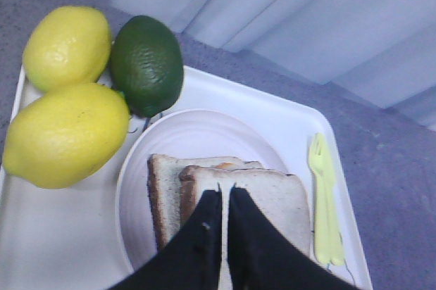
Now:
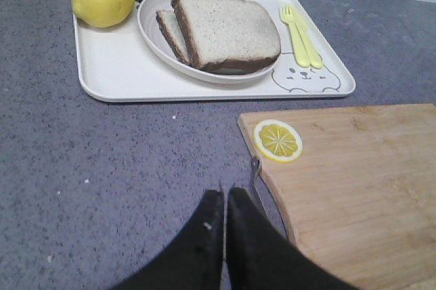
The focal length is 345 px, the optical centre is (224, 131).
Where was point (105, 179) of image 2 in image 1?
out of view
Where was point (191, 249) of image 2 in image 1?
on the gripper
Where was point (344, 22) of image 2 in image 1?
[371, 167]
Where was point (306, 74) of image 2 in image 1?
hidden
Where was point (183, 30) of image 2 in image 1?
hidden
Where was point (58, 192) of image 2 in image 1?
out of view
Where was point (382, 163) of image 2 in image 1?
out of view
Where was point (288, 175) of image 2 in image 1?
out of view
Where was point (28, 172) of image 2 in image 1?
out of view
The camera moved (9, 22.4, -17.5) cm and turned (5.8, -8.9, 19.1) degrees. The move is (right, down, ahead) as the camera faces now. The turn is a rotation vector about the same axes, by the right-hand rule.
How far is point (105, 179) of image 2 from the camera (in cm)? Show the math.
Same point in image 1: out of view, so can't triangulate
Depth by eye ≈ 31.8 cm
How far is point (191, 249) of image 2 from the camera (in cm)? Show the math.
Same point in image 1: it moves with the camera, so can't triangulate
Depth by eye ≈ 7.9 cm
